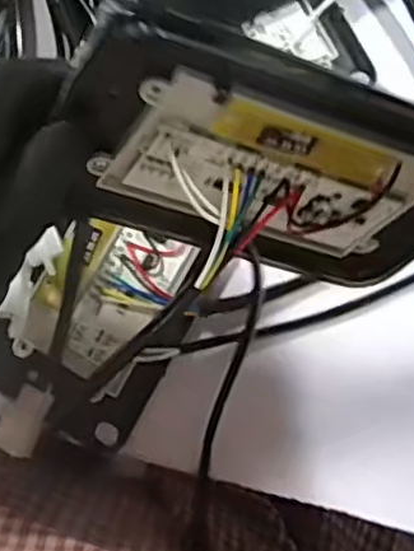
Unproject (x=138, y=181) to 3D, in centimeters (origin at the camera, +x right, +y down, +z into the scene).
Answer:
(-2.4, -3.3, 25.4)

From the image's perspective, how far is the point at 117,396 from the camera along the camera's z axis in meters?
0.368

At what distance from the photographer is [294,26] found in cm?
37.9

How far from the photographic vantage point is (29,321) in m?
0.365

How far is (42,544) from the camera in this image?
0.327 meters

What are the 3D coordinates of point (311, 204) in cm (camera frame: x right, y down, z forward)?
(3.7, -2.6, 27.0)

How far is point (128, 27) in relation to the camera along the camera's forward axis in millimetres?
197

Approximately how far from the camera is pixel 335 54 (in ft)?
1.259

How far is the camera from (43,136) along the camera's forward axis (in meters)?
0.221

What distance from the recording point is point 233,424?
1.248 ft

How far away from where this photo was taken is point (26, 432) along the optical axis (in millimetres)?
347

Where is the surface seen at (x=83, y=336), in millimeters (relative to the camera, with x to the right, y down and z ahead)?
(-60, 28, 366)

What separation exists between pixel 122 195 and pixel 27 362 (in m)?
0.142
